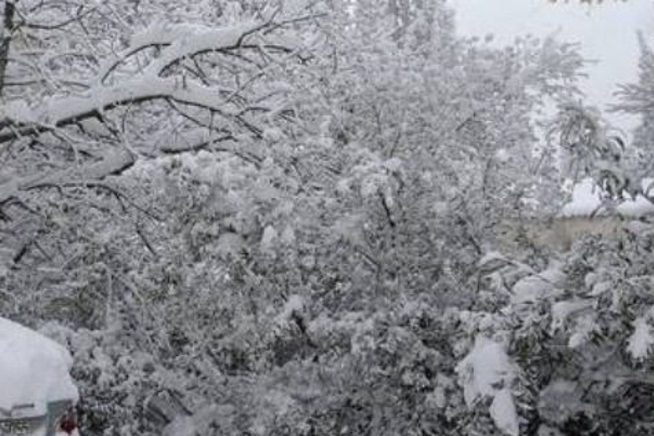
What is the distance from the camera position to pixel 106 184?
910 centimetres

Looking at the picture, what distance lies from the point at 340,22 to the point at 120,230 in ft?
12.7

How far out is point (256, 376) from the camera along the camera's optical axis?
272 inches

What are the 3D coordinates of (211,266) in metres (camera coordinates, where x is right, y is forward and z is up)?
(-0.96, 6.67, -0.40)

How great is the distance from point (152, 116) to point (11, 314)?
3145mm

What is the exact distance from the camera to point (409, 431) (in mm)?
6216

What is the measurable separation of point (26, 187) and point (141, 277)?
2.86 meters

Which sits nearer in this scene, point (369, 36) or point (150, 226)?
point (150, 226)

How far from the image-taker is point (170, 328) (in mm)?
7415

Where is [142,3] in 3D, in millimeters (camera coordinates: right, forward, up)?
(-2382, 10220, 2785)

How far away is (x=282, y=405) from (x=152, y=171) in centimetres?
235

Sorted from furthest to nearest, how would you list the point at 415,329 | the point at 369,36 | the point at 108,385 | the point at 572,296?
the point at 369,36
the point at 108,385
the point at 415,329
the point at 572,296

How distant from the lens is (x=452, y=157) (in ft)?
23.1

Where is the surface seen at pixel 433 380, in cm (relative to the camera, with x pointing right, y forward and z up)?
(77, 622, -121)

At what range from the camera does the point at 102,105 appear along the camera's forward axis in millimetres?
8772

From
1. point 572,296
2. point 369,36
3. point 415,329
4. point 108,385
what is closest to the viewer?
point 572,296

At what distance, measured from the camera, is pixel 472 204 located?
6675 millimetres

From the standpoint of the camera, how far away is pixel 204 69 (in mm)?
10404

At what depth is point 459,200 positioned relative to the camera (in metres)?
6.63

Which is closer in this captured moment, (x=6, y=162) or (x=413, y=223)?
(x=413, y=223)

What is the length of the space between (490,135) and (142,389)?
3981 millimetres

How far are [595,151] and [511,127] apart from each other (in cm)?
264

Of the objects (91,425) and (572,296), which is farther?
(91,425)
